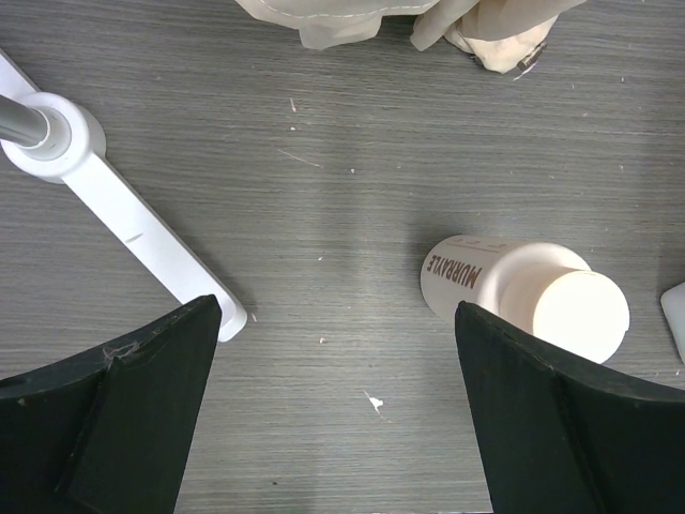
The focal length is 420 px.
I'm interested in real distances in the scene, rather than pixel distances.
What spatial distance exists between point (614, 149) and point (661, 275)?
0.12m

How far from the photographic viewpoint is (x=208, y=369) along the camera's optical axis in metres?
0.14

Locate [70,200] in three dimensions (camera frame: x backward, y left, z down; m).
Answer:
(-0.310, 0.204, -0.043)

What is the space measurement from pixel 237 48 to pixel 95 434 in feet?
1.00

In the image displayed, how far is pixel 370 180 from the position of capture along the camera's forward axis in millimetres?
327

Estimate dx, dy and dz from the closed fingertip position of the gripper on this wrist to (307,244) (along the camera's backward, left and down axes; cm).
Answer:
(-17.8, 2.5, -2.8)

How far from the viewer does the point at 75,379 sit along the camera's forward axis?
0.243 ft

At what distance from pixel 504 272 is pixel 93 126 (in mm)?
288

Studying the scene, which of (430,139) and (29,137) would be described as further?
(430,139)

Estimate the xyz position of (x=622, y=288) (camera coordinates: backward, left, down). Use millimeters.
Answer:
(-352, -237, 25)

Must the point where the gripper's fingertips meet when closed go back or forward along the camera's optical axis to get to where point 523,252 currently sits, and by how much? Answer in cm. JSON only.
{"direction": "forward", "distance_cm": 6.4}

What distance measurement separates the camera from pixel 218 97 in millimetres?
313

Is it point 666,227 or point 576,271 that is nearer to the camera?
point 576,271

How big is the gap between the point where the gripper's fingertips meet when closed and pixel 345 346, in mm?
195

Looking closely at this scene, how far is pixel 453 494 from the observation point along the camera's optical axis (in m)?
0.36

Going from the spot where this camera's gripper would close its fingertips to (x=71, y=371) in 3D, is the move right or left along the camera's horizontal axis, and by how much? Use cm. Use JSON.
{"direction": "left", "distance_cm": 5.0}

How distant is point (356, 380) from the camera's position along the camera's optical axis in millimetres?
340

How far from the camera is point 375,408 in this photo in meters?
0.34

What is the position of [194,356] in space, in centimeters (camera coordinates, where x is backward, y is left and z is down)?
(-12.4, 4.4, 2.9)

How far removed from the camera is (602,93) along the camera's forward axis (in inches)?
13.24

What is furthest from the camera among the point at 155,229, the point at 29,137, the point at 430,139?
the point at 430,139

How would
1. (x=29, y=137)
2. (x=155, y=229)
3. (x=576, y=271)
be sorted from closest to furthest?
(x=576, y=271), (x=29, y=137), (x=155, y=229)

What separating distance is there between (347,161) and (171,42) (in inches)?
6.14

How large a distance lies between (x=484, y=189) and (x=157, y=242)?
25.2 centimetres

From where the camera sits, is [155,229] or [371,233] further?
[371,233]

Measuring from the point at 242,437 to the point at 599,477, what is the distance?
314 mm

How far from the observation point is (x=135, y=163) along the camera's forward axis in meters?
0.31
